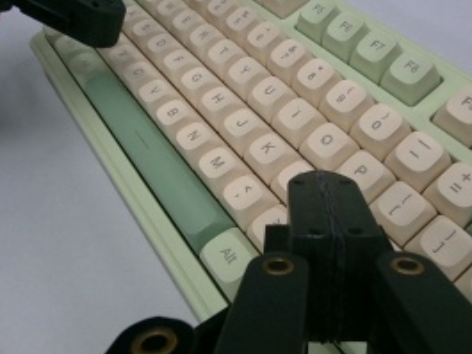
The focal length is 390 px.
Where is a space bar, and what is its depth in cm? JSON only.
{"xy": [191, 207], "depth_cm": 14.9}
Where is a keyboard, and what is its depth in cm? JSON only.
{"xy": [255, 86], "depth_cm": 17.6}
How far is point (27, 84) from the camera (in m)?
0.250
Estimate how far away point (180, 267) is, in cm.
14.3
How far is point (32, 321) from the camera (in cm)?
16.3
